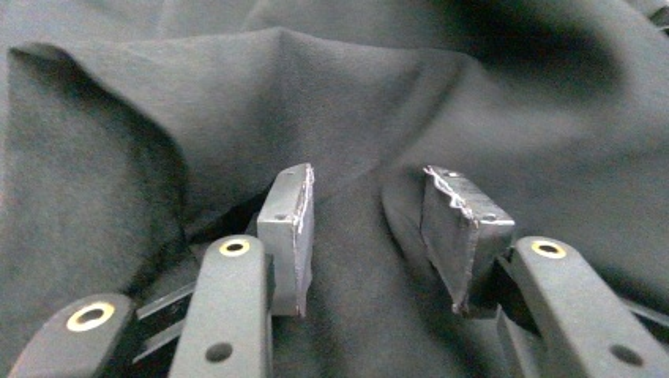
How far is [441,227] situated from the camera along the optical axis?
9.6cm

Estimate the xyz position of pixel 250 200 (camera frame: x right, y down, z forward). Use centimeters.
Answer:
(-2.6, 0.4, 10.7)

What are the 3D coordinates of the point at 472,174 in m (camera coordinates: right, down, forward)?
(0.051, -0.006, 0.127)

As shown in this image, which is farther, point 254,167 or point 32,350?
point 254,167

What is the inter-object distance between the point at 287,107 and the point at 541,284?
83 mm

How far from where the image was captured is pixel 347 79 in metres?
0.120

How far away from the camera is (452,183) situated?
0.096 metres

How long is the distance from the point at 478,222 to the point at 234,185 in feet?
0.217

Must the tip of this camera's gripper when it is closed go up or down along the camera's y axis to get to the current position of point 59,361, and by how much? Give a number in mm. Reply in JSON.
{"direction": "down", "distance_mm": 23}

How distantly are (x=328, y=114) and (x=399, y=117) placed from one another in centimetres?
3.6

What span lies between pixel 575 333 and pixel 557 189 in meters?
0.087

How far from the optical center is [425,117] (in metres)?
0.145

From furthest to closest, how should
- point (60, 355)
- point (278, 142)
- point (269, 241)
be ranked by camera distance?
point (278, 142), point (269, 241), point (60, 355)

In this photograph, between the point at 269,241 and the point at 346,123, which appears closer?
the point at 269,241

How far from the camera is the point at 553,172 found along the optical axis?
12.4cm

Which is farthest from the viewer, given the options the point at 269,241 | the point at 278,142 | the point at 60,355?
the point at 278,142

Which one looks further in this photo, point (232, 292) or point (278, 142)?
point (278, 142)

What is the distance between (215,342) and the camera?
50mm

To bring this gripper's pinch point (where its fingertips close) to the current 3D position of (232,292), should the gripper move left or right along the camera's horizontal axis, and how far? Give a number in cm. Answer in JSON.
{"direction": "left", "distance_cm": 2.8}

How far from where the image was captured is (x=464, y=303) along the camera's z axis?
0.269 ft

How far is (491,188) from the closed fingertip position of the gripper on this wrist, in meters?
0.050

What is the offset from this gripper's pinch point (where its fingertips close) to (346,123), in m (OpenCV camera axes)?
(-0.006, -0.026, 0.015)

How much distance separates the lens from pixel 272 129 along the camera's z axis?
0.343ft

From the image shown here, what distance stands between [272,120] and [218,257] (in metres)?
0.049

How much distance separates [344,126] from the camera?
0.127m

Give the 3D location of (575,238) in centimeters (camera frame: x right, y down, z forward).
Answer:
(8.3, 1.7, 11.7)

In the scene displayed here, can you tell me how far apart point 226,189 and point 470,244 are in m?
0.067
